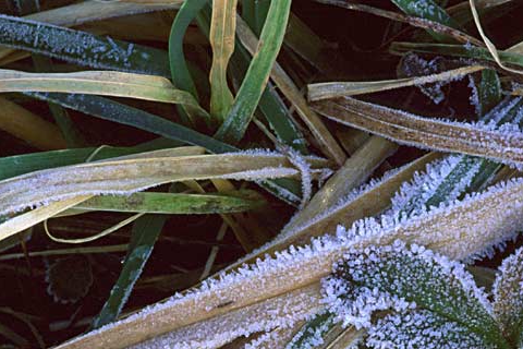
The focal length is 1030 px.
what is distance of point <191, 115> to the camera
approx. 8.7in
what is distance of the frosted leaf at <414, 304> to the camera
approx. 8.2in
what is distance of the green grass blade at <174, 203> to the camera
approx. 8.7in
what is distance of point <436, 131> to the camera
approx. 8.6in
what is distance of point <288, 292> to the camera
approx. 8.5in
